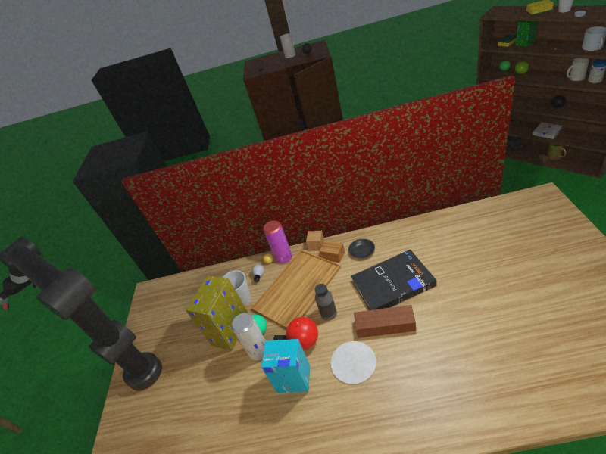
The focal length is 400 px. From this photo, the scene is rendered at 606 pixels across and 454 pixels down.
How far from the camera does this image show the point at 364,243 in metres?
1.18

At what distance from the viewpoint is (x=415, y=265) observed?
105.5 cm

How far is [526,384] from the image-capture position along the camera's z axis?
807 millimetres

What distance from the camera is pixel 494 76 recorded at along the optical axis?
2.29 metres

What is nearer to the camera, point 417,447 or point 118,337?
point 417,447

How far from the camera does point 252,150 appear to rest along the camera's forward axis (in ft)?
4.42

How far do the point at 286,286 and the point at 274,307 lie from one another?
2.91 inches

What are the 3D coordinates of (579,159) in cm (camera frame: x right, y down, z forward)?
(161.7, -39.7, 236.4)

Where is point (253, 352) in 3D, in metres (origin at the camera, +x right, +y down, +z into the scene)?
(-0.117, 0.299, 0.956)

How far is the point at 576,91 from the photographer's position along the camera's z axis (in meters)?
2.18

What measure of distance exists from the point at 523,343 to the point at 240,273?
0.70 meters

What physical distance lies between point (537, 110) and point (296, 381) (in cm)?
215.0

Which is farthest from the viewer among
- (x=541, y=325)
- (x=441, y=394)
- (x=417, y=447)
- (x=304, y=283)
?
(x=304, y=283)

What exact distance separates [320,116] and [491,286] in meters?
1.66

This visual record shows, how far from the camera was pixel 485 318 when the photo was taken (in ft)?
3.04

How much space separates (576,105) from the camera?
2196 mm

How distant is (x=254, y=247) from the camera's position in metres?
1.64

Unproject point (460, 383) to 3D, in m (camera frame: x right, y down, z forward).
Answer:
(0.326, 0.325, 0.838)

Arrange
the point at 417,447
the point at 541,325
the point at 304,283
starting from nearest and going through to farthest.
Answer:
1. the point at 417,447
2. the point at 541,325
3. the point at 304,283

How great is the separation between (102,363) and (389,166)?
5.803ft

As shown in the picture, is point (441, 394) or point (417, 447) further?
point (441, 394)

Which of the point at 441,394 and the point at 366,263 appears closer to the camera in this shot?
the point at 441,394

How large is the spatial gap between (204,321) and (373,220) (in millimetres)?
875
